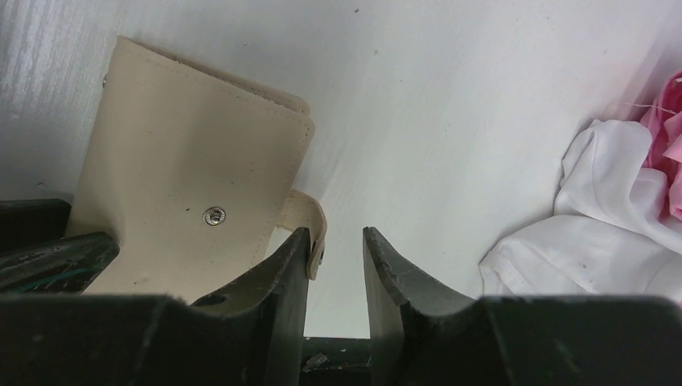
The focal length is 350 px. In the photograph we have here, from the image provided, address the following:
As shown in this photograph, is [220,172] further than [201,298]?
Yes

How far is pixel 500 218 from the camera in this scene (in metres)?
0.261

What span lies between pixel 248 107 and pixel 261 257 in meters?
0.066

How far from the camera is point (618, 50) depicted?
26.1 cm

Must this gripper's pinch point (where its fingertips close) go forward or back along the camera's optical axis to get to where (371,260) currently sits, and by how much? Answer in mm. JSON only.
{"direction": "back", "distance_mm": 39}

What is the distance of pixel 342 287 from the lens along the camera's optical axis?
0.209m

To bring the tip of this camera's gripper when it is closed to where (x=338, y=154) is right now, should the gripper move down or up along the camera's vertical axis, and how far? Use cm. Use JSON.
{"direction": "up", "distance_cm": 3.7}

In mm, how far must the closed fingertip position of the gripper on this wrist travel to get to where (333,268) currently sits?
58

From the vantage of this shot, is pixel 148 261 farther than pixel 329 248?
No

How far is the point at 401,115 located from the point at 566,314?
16.4 centimetres

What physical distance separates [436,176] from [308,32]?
11.4 cm

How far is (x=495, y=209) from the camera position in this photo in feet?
0.834

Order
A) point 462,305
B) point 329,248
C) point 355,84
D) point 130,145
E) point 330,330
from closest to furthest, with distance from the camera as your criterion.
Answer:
1. point 462,305
2. point 130,145
3. point 355,84
4. point 329,248
5. point 330,330

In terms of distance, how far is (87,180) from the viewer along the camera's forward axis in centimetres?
12.2

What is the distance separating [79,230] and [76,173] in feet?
0.069

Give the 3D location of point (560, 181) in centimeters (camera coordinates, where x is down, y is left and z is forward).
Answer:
(-1.1, -18.1, 28.3)

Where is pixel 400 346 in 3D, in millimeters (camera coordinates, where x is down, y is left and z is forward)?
(27, -11, 62)

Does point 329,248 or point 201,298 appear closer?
point 201,298

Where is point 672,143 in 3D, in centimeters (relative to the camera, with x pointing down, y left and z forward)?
(-3.9, -25.6, 26.5)

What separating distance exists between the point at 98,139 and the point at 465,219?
0.702 feet

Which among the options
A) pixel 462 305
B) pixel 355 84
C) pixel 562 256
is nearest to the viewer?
pixel 462 305

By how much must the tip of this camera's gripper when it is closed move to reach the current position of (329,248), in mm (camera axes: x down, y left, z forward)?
(13, 4, 45)

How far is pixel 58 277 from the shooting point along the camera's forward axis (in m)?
0.101

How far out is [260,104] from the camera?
13.1 centimetres

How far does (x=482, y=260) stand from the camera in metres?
0.268

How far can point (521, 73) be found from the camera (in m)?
0.220

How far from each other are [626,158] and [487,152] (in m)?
0.113
